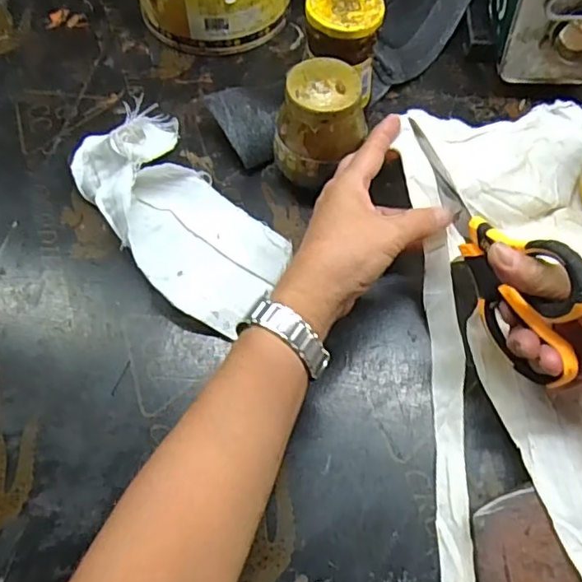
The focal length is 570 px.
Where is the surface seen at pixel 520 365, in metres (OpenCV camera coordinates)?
(0.142, 0.046, 0.351)

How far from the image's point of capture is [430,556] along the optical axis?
0.34m

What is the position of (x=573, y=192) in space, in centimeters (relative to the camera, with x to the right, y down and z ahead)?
(23.0, -8.1, 45.9)

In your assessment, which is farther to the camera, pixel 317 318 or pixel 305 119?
pixel 305 119

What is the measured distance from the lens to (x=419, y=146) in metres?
0.40

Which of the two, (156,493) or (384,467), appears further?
(384,467)

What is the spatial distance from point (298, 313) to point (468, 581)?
181mm

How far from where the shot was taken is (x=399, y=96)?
51.8 centimetres

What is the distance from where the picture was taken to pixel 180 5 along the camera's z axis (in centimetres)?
49.3

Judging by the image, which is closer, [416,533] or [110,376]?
[416,533]

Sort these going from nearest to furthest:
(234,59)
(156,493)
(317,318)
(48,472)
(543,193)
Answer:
(156,493)
(317,318)
(48,472)
(543,193)
(234,59)

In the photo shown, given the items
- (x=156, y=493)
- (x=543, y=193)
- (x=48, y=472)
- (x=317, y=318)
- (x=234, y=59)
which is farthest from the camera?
(x=234, y=59)

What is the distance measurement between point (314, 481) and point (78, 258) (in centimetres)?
24.0

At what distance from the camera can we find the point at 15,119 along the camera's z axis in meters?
0.50

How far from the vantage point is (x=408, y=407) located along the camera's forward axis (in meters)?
0.39

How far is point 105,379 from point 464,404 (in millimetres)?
242

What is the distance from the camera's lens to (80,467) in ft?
1.21

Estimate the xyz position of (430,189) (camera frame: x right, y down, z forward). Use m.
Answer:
(0.097, -0.070, 0.392)

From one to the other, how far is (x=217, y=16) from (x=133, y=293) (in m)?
0.26

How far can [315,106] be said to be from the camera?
39.1 centimetres

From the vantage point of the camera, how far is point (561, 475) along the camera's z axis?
34.1cm

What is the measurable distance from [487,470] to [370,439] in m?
0.08

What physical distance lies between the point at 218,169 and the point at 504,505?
32.6 centimetres
